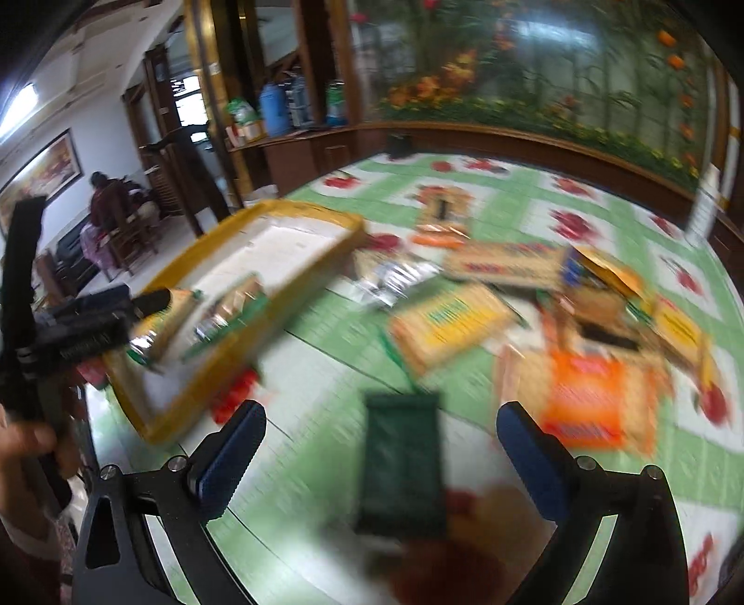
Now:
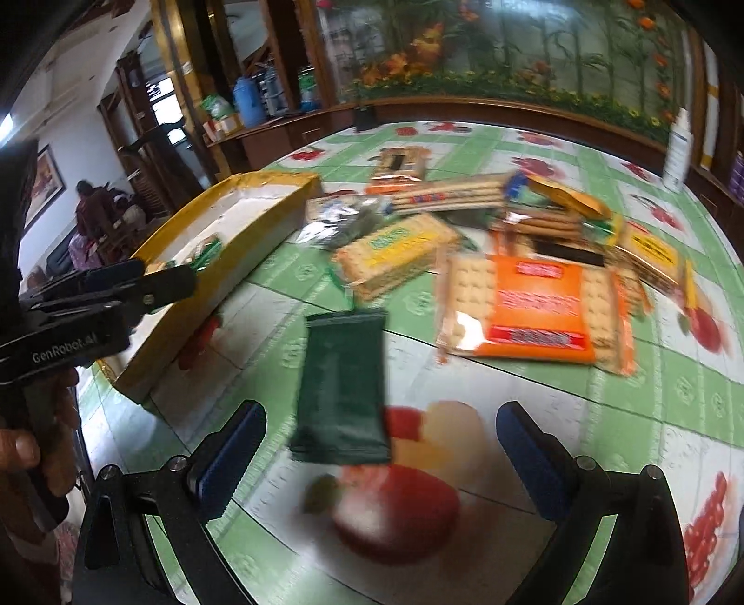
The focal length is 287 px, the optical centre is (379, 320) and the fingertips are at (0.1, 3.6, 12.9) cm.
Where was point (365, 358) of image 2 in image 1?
[427, 444]
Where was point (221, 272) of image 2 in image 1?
[262, 324]
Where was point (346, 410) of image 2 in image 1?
[408, 493]
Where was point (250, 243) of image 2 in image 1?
[293, 293]
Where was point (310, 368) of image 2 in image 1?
[372, 450]
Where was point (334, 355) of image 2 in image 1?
[395, 438]
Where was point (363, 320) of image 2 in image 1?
[424, 404]
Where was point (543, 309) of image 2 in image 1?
[589, 405]
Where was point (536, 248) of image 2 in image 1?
[583, 334]
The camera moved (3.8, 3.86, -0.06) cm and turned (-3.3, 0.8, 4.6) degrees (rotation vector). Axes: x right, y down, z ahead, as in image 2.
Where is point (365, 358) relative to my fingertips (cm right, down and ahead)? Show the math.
In image 1: (427, 444)
Lens distortion: small
With the camera's turn undone = (427, 444) rotated by (3.3, -0.8, -4.6) degrees = (431, 421)
Parallax in x = 431 - 365 = 66 px
Pixels from centre = 431 - 379 = 52 px
Depth = (focal length × move right - pixels from centre × move ahead) / parallax = (287 × 3.8 - 52 × (-0.06)) / 66 = (1090.6 - (-3.12)) / 66 = 1093.72 / 66 = 16.6 cm
Right of the camera = (x - centre x) × depth / focal length = (365 - 379) × 16.6 / 287 = -0.8 cm
Down from the camera = (y - centre y) × depth / focal length = (358 - 320) × 16.6 / 287 = 2.2 cm
Offset = (right, down, depth) - fingertips = (-0.8, 2.2, 16.6) - (0.1, 3.6, 12.9) = (-0.9, -1.4, 3.7) cm
Between the fingers? no
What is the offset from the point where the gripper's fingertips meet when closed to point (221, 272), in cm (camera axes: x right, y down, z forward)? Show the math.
In image 1: (262, 324)
Lens distortion: too large to triangulate
Estimated depth ≈ 21.6 cm
Right of the camera ≈ -13.5 cm
Down from the camera ≈ -4.1 cm
Offset = (right, down, depth) - fingertips = (-13.5, -4.1, 21.6) - (0.1, 3.6, 12.9) = (-13.6, -7.7, 8.7) cm
Between the fingers? no
